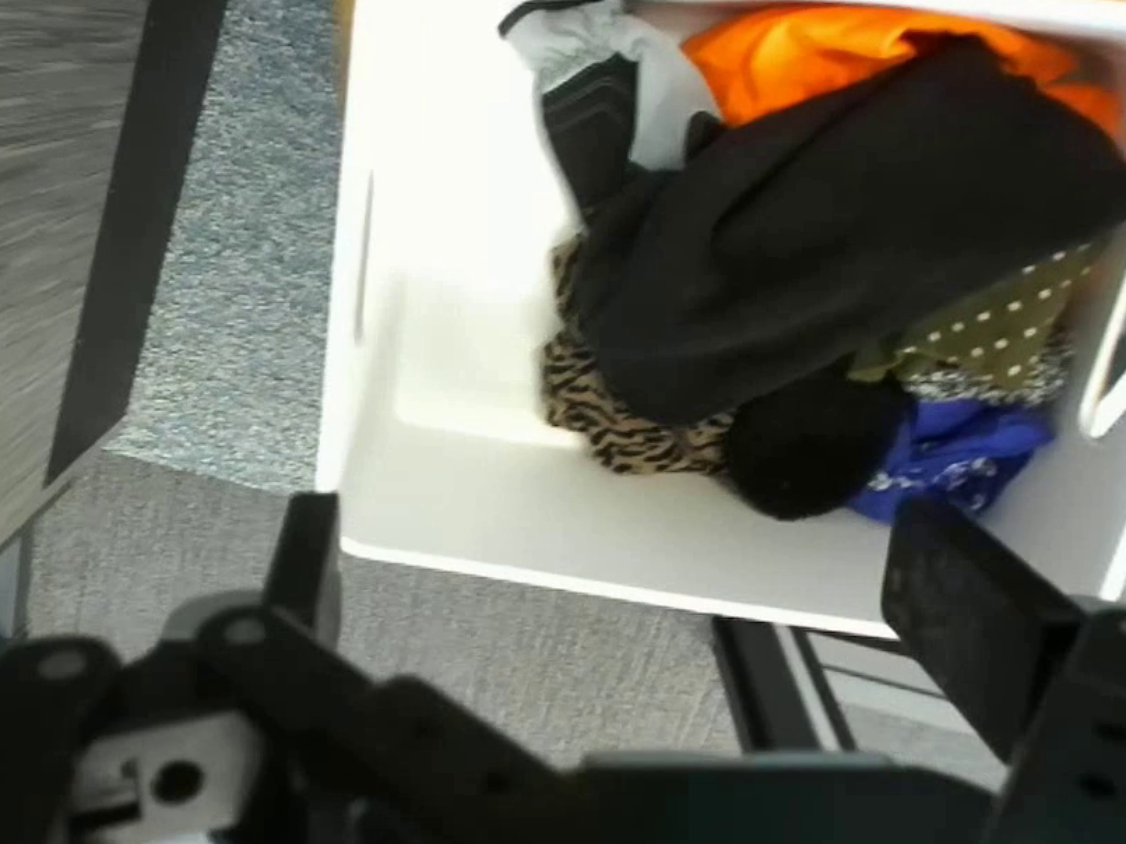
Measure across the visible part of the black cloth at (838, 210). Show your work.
Physical size ≈ 12.1 cm
Edges: (789, 107), (895, 331)
Size in the image = √((895 - 789)² + (331 - 107)²) = 248 px
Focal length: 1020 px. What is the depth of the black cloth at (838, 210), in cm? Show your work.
Depth = focal length · physical size / size in the image = 1020 · 12.1 / 248 = 49.8 cm
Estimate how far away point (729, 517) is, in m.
0.609
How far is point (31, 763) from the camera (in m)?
0.092
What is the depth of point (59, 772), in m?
0.091
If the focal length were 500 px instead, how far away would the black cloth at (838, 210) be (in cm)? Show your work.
Depth = focal length · physical size / size in the image = 500 · 12.1 / 248 = 24.4 cm
